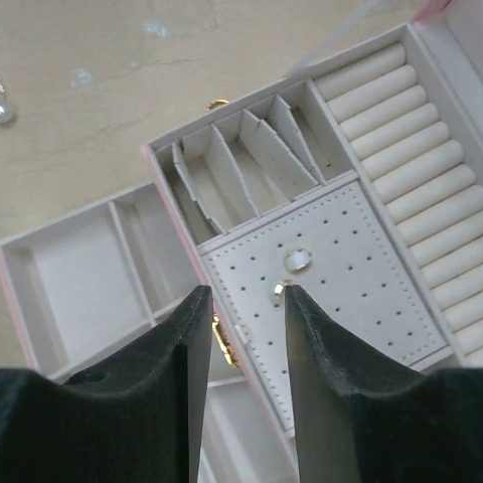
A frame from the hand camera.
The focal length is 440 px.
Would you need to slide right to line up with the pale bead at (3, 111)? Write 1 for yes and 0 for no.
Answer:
0
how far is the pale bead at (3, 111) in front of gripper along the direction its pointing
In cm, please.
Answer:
19.9 centimetres
